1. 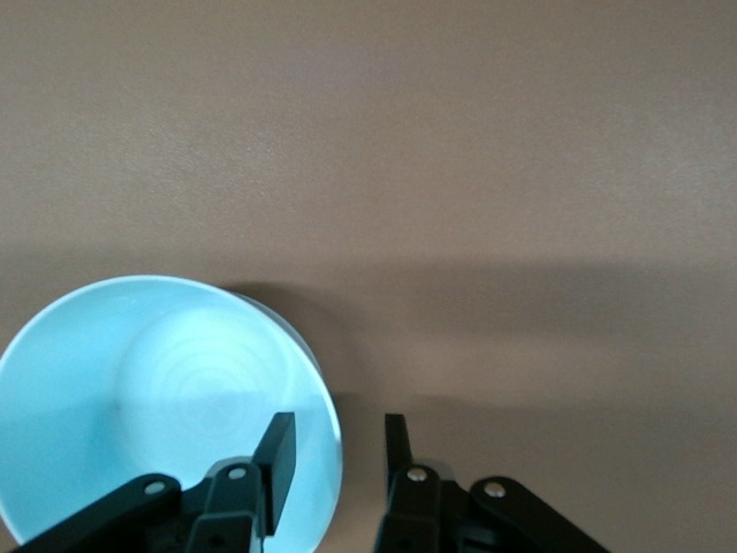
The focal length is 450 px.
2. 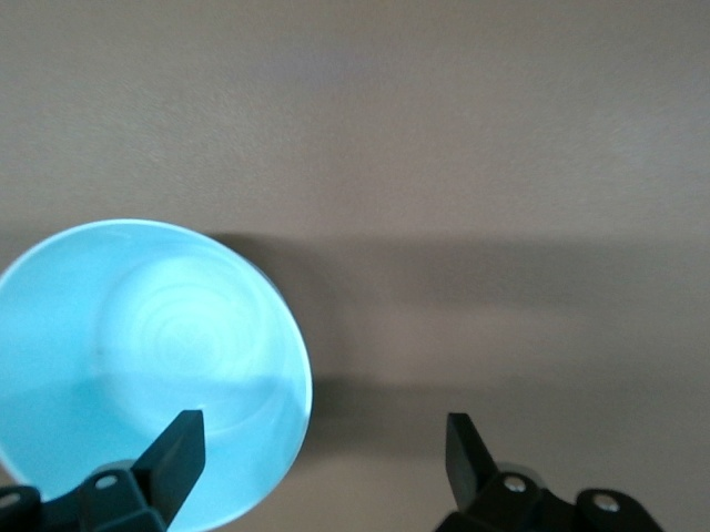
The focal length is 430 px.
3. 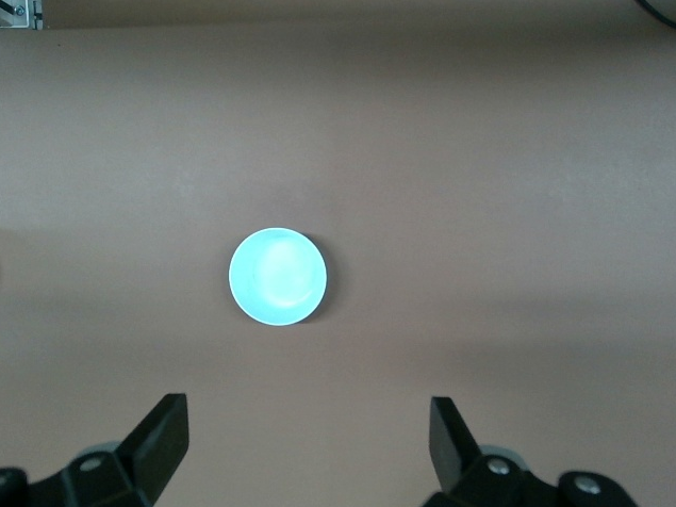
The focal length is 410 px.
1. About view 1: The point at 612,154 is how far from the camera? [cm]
17.4 cm.
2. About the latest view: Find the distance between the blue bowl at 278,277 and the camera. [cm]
54.2 cm.
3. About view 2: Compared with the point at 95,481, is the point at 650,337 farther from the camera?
Yes.
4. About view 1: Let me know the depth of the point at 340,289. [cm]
18.2 cm.
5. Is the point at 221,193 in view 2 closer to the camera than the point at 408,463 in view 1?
No.
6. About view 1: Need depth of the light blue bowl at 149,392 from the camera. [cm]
18.5 cm.
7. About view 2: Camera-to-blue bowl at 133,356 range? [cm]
19.2 cm.
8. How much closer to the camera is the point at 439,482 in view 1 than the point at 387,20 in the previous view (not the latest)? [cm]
6.2 cm.
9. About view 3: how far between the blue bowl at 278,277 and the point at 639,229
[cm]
45.8 cm.
